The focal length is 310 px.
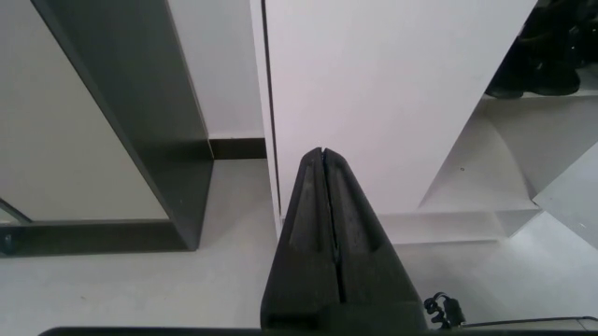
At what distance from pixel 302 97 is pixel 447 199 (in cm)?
40.8

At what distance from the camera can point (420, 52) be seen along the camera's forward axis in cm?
35.2

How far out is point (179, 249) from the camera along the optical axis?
704 mm

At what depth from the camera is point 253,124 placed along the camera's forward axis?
0.81 m

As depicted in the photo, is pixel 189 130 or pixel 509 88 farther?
pixel 189 130

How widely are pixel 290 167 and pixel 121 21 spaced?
0.32 meters

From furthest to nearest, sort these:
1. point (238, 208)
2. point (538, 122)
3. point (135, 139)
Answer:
point (238, 208)
point (538, 122)
point (135, 139)

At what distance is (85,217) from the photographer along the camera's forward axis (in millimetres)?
573

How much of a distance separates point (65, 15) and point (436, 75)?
421mm

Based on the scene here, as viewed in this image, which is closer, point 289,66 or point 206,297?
point 289,66

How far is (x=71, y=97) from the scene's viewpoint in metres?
0.37

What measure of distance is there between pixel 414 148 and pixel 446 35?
18.4cm

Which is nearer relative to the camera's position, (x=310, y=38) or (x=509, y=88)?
(x=310, y=38)

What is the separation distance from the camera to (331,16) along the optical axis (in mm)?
316

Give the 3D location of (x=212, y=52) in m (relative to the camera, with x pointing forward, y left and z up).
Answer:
(0.649, 0.183, 0.257)

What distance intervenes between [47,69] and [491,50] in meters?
0.51

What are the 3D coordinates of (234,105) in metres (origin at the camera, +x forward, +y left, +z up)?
(0.758, 0.157, 0.169)

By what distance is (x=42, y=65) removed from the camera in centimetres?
33.6

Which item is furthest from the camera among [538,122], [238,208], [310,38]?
[238,208]

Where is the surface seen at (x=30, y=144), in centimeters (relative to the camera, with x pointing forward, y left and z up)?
(42.4, 37.6, 4.0)

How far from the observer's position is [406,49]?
34.8 centimetres

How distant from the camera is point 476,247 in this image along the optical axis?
73.0 cm

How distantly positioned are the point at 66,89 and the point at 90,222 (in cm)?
32.6
